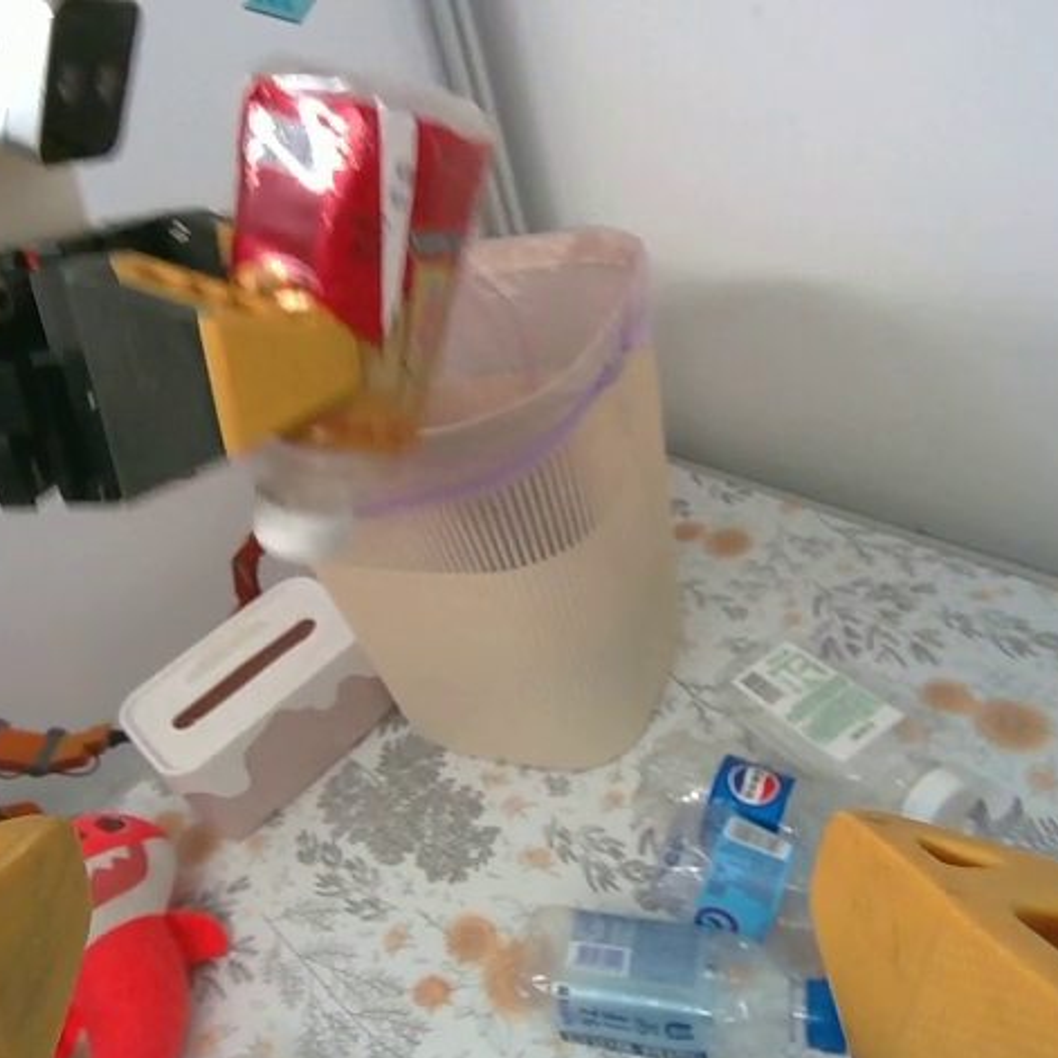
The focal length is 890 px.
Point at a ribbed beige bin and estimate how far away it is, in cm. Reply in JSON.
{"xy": [511, 594], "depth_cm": 51.2}
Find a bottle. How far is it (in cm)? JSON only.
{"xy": [659, 989], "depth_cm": 43.5}
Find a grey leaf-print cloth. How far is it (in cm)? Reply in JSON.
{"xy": [376, 908], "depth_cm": 58.2}
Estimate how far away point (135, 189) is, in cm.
66.8
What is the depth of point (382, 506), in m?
0.483
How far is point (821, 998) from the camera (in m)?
0.425
